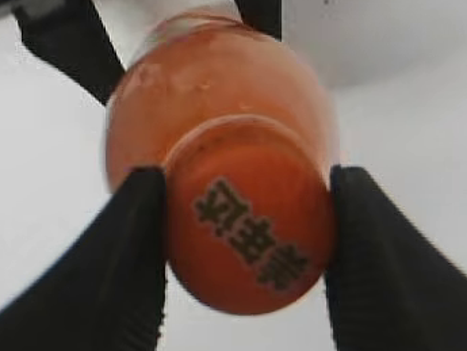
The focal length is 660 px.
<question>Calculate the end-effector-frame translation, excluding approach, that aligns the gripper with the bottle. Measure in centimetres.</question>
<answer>left 0.1; up 1.2</answer>
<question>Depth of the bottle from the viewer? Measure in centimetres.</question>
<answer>10.7</answer>
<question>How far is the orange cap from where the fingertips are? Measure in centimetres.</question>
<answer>1.4</answer>
